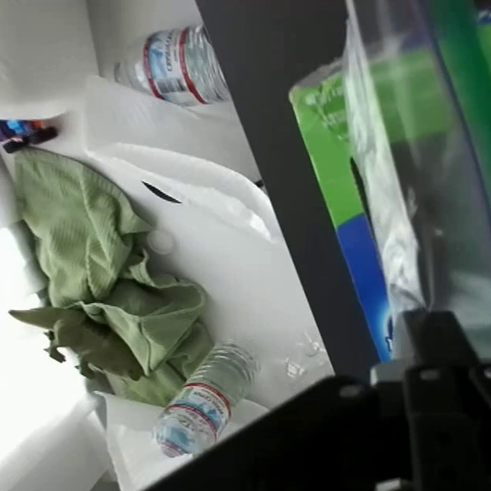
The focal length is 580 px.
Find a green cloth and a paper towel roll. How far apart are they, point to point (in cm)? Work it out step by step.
Green cloth: at (121, 314), depth ≈ 62.9 cm
Paper towel roll: at (20, 41), depth ≈ 46.7 cm
Gap in the image plane ≈ 23.1 cm
Depth gap = 62.9 − 46.7 = 16.2 cm
Total distance = √(gap in the image plane² + depth gap²) = √(23.1² + 16.2²) = 28.2 cm
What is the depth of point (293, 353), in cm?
65.0
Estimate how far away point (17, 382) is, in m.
0.678
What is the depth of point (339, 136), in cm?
23.5
